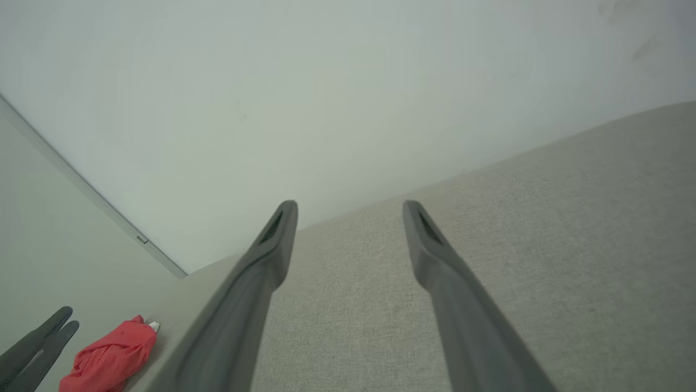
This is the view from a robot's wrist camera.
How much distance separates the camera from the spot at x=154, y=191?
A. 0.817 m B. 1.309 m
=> A
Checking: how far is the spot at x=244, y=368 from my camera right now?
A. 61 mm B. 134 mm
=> A
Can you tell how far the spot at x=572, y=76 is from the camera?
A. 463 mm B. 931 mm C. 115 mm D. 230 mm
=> A
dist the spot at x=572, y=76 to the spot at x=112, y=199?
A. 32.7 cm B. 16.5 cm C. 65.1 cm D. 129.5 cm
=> D
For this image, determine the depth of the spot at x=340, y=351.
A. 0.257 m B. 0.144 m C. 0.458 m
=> A
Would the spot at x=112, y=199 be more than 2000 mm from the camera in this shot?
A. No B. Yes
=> A
